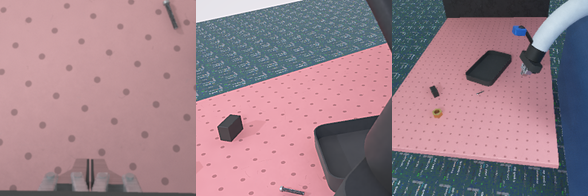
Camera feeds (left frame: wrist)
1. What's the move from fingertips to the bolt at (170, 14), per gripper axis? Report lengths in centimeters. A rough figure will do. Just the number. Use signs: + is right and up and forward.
[10, 10, 20]
